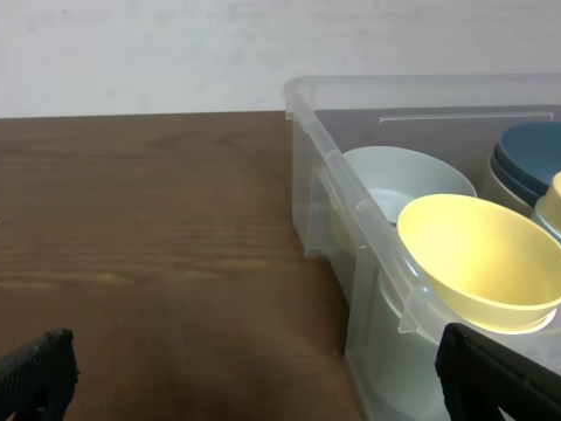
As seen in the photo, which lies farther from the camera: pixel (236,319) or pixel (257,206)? pixel (257,206)
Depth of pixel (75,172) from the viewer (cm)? 43.6
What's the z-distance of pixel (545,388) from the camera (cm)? 6.4
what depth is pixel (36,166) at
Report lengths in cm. 44.1
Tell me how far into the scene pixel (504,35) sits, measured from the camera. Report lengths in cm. 62.7
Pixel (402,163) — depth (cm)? 38.2
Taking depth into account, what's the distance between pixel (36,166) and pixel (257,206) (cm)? 28.0
